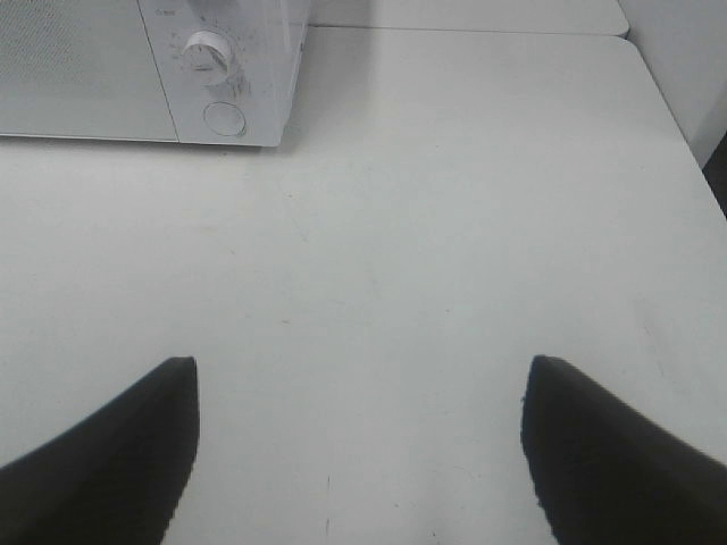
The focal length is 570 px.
Given the spot at <592, 400> and the spot at <392, 170>, return the one farther from the camera. Answer in a sentence.
My answer is the spot at <392, 170>.
How much distance separates the camera from the spot at <533, 346>? Answer in a sentence.
It's roughly 16.2 in from the lens.
From the camera, how far is the spot at <428, 517>? Tell me briefly.
Approximately 13.3 in.
Figure out whether the spot at <84, 353> or the spot at <166, 223> is nearer the camera. Answer in a sentence.
I'd say the spot at <84, 353>.
what depth is the spot at <399, 270> at
Tell me briefly.
Estimated at 17.8 in.
Compute the norm of the vector from the spot at <592, 400> to the spot at <399, 270>. Tell me briefly.
14.0 in
Distance from the spot at <166, 223> to the spot at <84, 353>? Answer in a sentence.
My estimate is 5.0 in.
